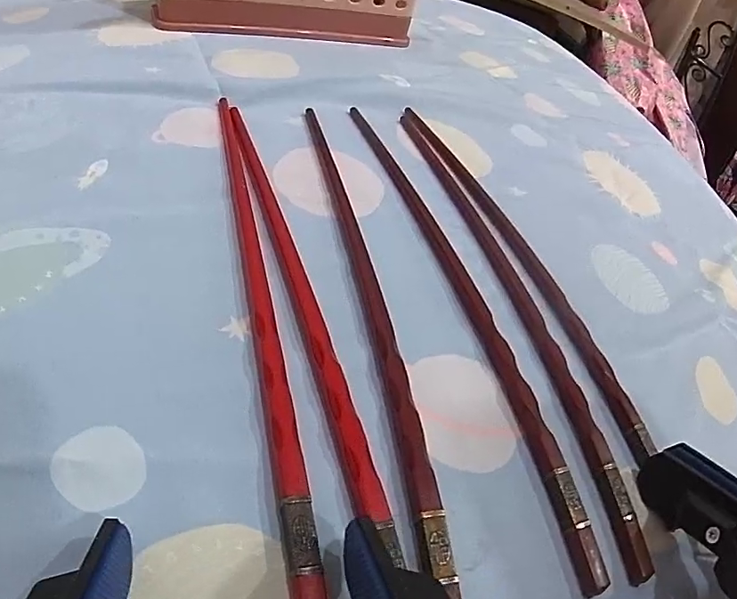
dist the surface at (x=224, y=185) to the surface at (x=641, y=434): 18.5 centimetres
lens-to-surface at (x=224, y=185) distance: 20.8 centimetres
measured depth of the surface at (x=171, y=560): 11.0 centimetres
deeper object, the surface at (x=641, y=434) vs the surface at (x=529, y=144): the surface at (x=529, y=144)
the surface at (x=438, y=505) camera depth: 13.8 centimetres
distance camera to the surface at (x=76, y=291): 15.3 centimetres
Euclidean the surface at (x=171, y=560)–the surface at (x=703, y=311): 28.5 centimetres
